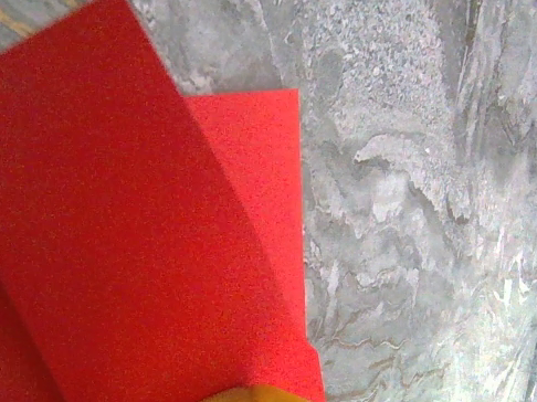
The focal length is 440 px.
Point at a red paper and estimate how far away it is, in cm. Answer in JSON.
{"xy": [117, 231], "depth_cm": 6.4}
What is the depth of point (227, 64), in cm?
7.7
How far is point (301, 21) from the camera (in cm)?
8.9
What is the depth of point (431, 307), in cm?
18.7
